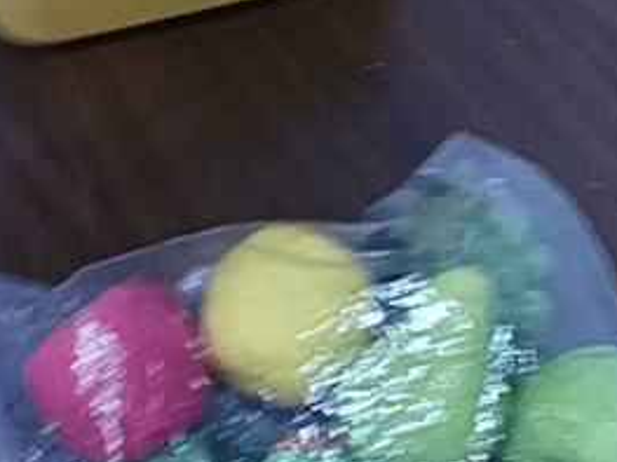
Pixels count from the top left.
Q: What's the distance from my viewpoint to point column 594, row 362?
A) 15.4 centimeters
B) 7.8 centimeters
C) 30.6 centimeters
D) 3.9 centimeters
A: C) 30.6 centimeters
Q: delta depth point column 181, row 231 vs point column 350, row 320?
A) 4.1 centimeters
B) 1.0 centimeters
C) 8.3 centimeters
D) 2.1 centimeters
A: C) 8.3 centimeters
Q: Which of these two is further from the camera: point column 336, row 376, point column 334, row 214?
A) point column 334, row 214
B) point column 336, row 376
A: A) point column 334, row 214
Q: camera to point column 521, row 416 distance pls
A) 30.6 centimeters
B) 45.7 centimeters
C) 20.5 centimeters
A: A) 30.6 centimeters
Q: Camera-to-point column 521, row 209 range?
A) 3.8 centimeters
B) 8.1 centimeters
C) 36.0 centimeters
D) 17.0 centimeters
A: C) 36.0 centimeters
